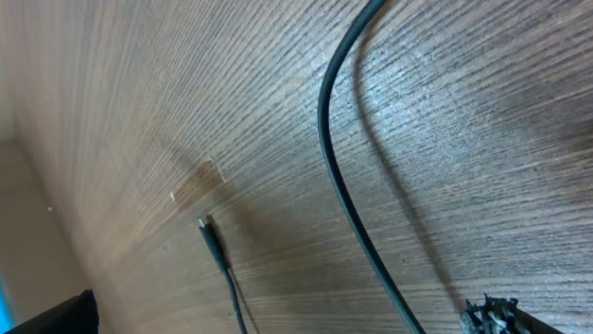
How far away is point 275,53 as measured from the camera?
0.529ft

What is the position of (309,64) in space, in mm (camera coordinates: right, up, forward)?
(5, 39, 150)

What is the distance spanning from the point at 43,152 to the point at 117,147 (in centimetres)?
41.6

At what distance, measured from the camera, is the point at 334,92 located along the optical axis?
0.480ft

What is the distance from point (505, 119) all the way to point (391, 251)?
6.8cm

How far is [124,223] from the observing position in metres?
0.437

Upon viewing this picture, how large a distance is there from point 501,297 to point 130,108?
27.2 centimetres

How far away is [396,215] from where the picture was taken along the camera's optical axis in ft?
0.478

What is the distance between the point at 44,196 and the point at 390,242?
3.056 ft

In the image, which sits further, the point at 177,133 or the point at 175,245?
the point at 175,245

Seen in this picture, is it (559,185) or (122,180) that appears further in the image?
(122,180)

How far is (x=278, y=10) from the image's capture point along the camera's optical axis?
0.500 ft

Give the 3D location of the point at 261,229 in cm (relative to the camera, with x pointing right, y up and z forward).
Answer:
(-2.0, -3.5, 22.1)

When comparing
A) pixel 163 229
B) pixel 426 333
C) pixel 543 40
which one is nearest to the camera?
pixel 543 40

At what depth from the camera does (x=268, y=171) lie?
0.196 m

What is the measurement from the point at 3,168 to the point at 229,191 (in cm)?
86.9

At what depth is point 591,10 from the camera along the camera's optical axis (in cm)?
8.6

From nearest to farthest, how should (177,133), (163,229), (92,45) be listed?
(177,133) < (92,45) < (163,229)

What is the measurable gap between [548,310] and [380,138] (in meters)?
0.072

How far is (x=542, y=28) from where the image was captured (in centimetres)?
9.4

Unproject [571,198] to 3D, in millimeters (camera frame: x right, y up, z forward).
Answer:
(70, -8, 102)

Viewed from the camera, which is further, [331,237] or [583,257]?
[331,237]

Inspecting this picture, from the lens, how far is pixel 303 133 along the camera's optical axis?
16.7 cm
